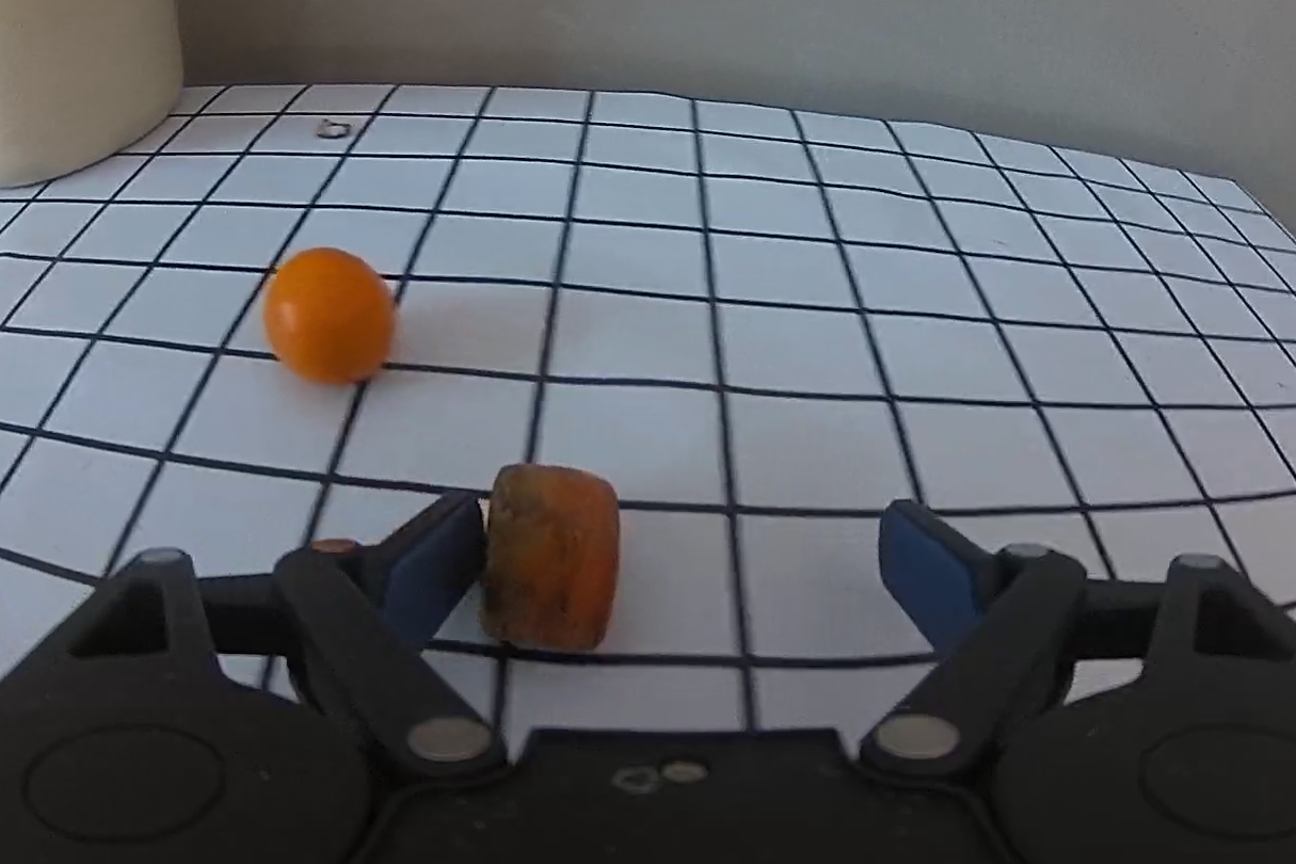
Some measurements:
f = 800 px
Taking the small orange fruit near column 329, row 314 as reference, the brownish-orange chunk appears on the right side in the photo.
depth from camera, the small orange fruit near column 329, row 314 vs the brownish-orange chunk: farther
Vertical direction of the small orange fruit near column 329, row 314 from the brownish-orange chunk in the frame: up
